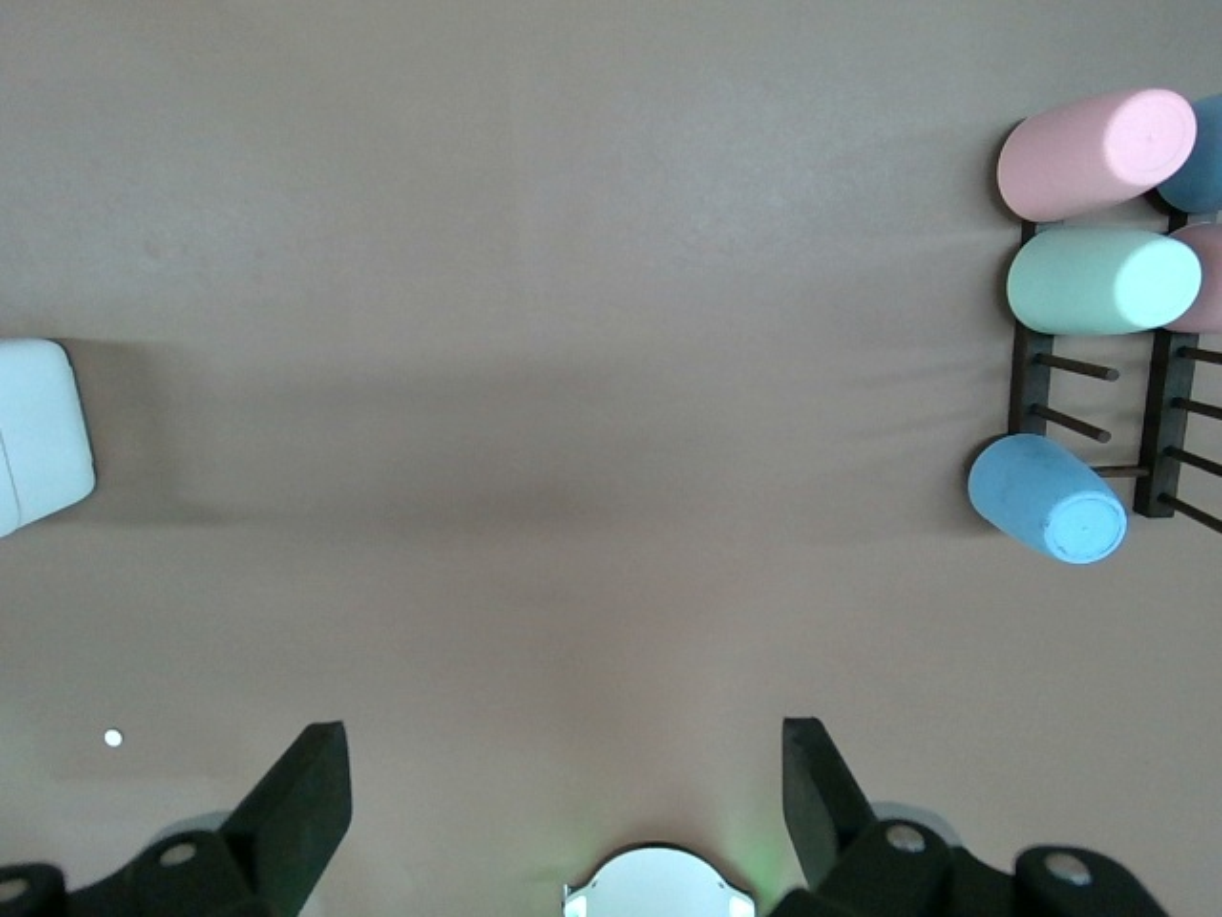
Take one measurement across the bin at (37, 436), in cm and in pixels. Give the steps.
Real size ≈ 14.1 cm
Edge pixels: (48, 341), (48, 514)
Size in the image = 514 - 341 = 173 px
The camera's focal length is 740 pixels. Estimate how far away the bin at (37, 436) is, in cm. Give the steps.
Distance = focal length * real size / size in the image = 740 * 14.1 / 173 = 60.3 cm
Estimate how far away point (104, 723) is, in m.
0.726
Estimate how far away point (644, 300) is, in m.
0.586
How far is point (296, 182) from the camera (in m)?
0.576
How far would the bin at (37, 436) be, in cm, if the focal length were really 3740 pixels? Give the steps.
Distance = focal length * real size / size in the image = 3740 * 14.1 / 173 = 304.8 cm
